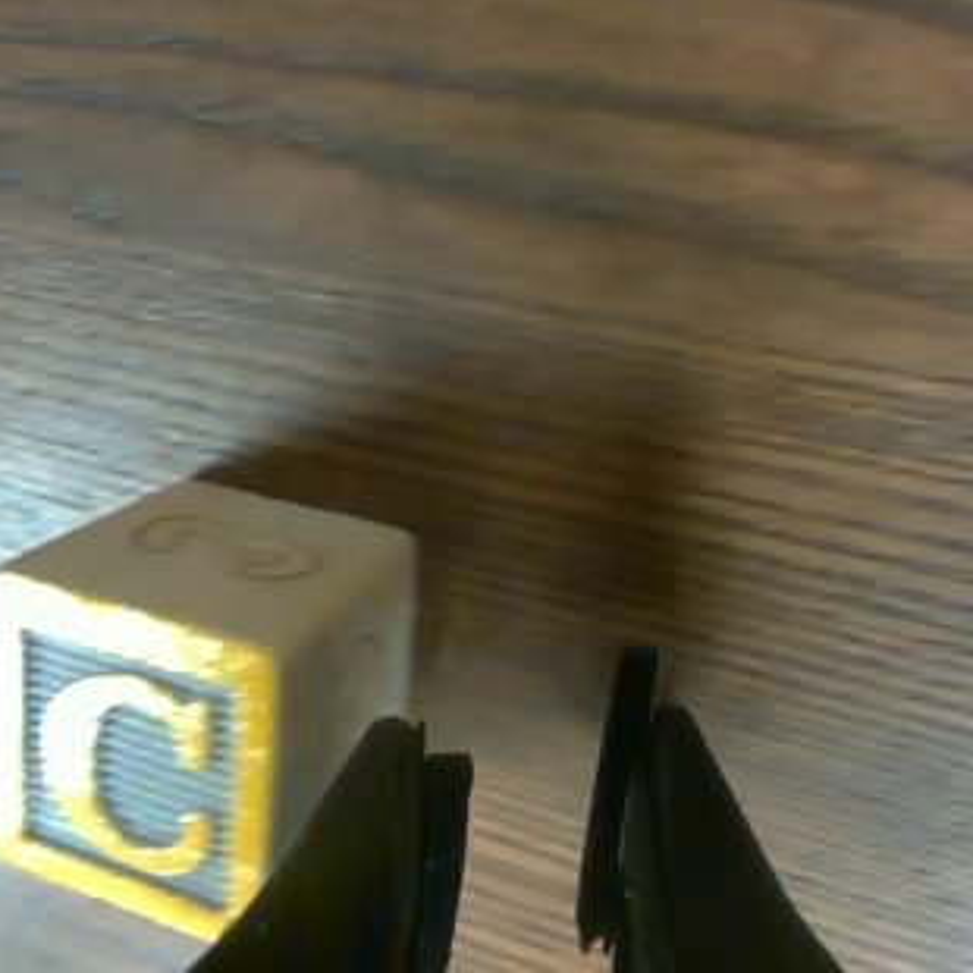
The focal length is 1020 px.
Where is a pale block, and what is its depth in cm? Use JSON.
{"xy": [199, 626], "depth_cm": 8.4}
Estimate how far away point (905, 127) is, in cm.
8.4
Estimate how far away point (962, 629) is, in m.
0.091
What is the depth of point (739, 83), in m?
0.087
